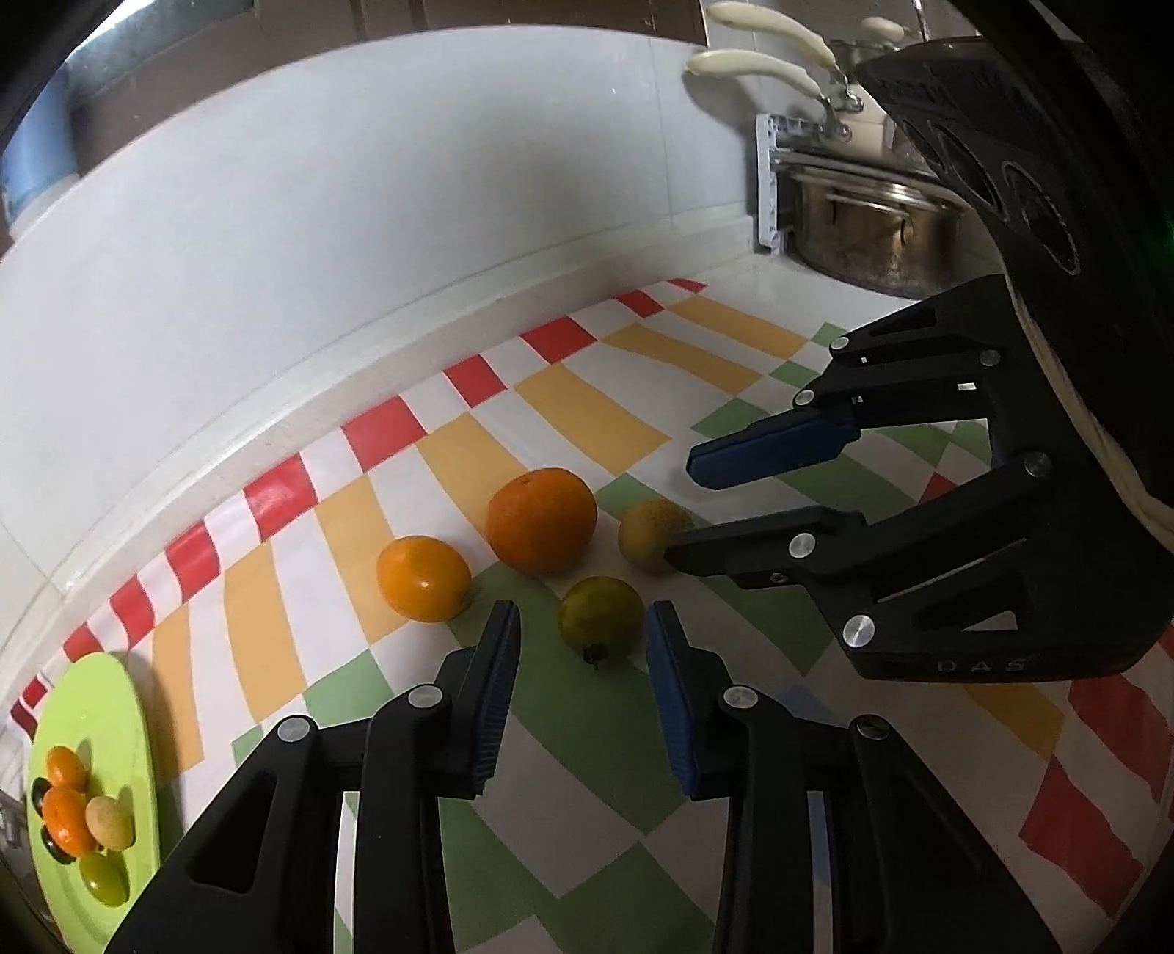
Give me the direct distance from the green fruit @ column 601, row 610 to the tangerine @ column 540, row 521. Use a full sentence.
The green fruit @ column 601, row 610 and the tangerine @ column 540, row 521 sit about 4.0 centimetres from each other.

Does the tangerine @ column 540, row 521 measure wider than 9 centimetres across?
No

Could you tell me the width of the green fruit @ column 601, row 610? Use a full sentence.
For the green fruit @ column 601, row 610, the width is 2.6 centimetres.

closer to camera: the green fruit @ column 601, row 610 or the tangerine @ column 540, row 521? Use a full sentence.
For the green fruit @ column 601, row 610 versus the tangerine @ column 540, row 521, closer to the camera is the green fruit.

